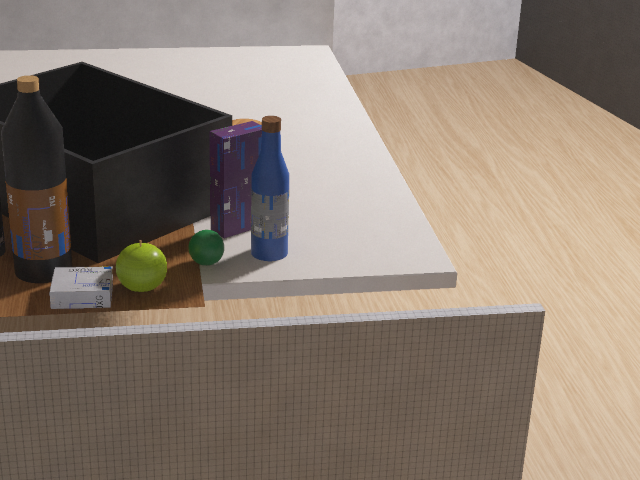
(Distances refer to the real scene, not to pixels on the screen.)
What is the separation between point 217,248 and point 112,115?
1.610 ft

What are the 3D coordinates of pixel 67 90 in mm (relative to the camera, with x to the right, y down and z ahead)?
(-474, -281, 2152)

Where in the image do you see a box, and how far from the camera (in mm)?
(81, 287), 1680 mm

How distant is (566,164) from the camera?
4.094 metres

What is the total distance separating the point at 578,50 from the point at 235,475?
3.600 meters

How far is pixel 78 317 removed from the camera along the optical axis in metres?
3.036

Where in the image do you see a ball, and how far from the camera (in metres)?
(206, 247), 1.780 metres

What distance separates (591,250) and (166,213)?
1932 mm

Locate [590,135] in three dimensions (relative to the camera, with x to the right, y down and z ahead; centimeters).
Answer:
(102.8, -39.7, 435.8)

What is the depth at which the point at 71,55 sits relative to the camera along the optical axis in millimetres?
2740

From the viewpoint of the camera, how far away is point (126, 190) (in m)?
1.804

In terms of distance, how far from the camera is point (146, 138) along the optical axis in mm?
2099

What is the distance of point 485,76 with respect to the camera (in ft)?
16.230

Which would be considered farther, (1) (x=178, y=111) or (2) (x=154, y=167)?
(1) (x=178, y=111)

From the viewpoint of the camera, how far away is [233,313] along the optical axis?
10.111ft

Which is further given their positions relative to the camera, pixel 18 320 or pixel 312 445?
pixel 18 320

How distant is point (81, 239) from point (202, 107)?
32.5 cm

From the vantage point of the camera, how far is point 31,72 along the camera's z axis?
262.0 cm

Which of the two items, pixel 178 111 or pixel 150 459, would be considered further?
pixel 178 111
